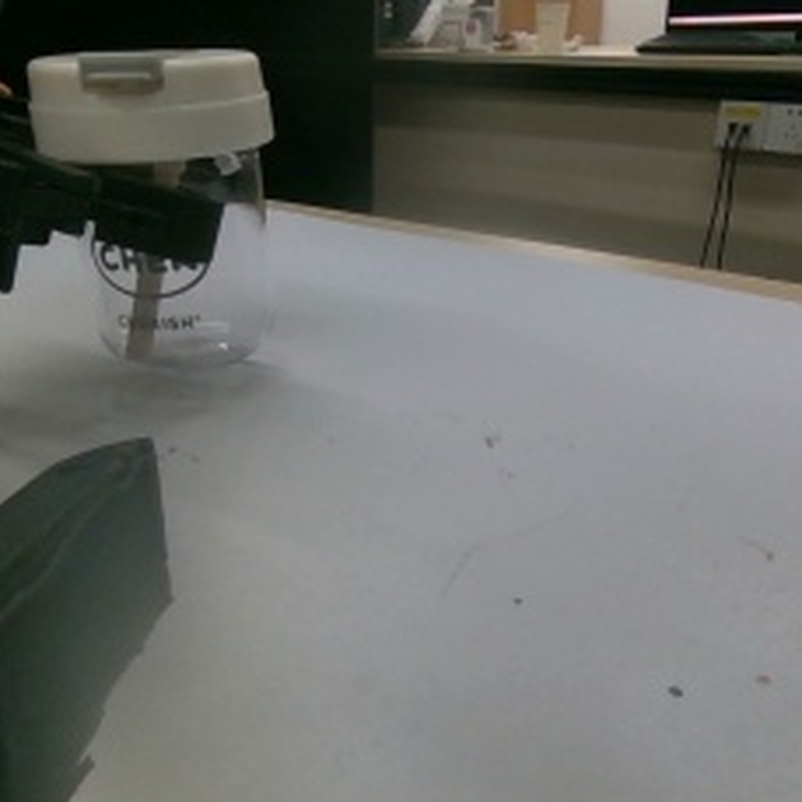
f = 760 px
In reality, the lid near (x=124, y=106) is 3.2 cm wide.
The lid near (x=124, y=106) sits 24.3 cm from the camera.
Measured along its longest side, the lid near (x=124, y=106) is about 7.7 cm.
